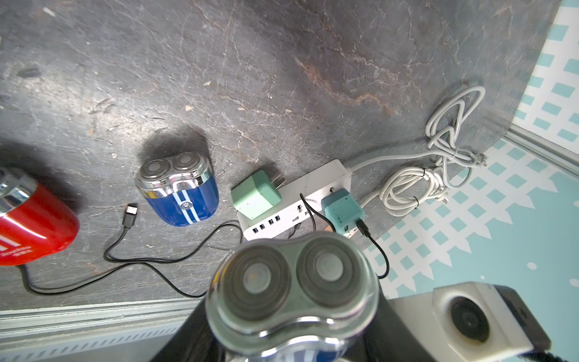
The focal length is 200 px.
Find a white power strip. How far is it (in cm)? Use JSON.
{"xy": [328, 177], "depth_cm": 26.9}
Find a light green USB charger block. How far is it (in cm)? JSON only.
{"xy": [256, 196], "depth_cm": 22.0}
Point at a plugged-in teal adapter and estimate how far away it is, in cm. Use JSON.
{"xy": [342, 210], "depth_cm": 25.9}
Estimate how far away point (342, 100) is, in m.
0.223
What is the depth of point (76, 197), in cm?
16.5
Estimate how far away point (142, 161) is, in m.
0.171
